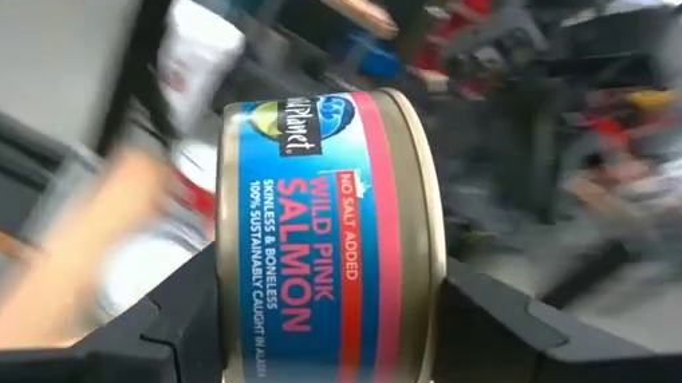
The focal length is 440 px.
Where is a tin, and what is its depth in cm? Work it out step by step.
Pixel: (332, 257)
Edge pixels: (217, 246), (444, 246)
Apparent size = 444 − 217 = 227 px
True size ≈ 4.4 cm
Depth = focal length × true size ÷ apparent size = 440 × 4.4 ÷ 227 = 8.5 cm
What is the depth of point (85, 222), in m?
0.406
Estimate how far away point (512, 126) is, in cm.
28.6
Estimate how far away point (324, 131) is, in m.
0.093
